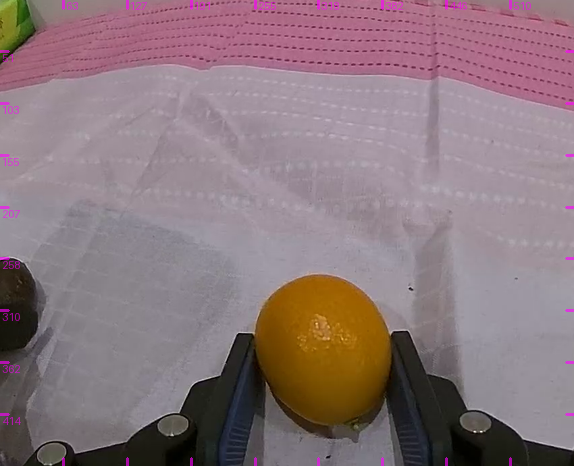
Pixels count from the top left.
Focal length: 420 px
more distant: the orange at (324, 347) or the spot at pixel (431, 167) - the spot at pixel (431, 167)
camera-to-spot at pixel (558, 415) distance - 3.9 in
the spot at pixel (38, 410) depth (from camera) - 4.6 in
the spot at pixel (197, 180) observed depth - 7.2 in
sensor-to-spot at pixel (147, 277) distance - 5.9 in
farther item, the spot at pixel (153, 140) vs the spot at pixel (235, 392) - the spot at pixel (153, 140)
